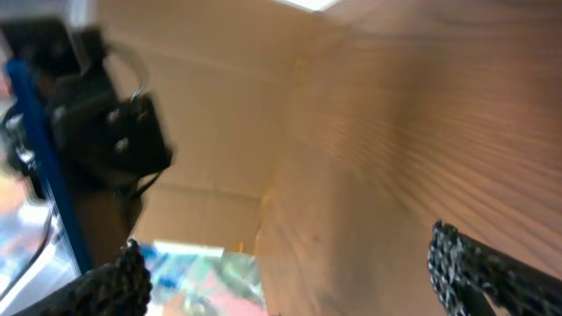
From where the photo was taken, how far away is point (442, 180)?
0.954 feet

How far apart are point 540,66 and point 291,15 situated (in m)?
0.703

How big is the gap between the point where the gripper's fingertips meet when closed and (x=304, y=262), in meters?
0.514

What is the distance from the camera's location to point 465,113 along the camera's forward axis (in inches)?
10.95

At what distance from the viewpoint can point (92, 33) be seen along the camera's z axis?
0.215 meters

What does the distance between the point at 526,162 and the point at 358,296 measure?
0.263 meters

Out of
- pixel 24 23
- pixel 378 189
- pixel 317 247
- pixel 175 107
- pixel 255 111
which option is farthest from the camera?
pixel 255 111

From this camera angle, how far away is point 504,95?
0.801 feet

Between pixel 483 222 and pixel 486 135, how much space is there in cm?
7.7

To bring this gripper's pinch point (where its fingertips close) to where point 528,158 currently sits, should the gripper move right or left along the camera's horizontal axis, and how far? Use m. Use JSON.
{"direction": "right", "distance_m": 0.193}

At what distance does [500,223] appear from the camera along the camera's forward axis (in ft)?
0.750

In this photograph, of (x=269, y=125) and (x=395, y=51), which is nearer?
(x=395, y=51)

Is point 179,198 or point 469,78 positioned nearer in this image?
point 469,78

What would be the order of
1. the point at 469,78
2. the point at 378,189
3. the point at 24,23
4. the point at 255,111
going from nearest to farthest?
1. the point at 24,23
2. the point at 469,78
3. the point at 378,189
4. the point at 255,111

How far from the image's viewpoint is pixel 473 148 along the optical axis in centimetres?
26.3

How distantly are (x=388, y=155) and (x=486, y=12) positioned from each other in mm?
184

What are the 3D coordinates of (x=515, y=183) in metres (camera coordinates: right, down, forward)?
(0.188, 0.022, 0.223)

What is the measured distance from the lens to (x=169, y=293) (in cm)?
100.4

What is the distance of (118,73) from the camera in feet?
2.484

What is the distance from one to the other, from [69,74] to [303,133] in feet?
1.839

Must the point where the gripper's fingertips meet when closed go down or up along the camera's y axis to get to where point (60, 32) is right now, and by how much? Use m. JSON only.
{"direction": "up", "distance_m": 0.122}

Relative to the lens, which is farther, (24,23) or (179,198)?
(179,198)

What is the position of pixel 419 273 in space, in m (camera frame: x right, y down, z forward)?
(0.147, 0.122, 0.296)

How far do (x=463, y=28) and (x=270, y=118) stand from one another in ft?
2.089

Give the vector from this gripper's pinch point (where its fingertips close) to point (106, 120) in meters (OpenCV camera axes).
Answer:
(-0.119, -0.060, 0.101)

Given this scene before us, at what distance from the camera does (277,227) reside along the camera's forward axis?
0.779 metres

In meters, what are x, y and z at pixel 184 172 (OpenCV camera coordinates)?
(-0.293, 0.050, 0.891)
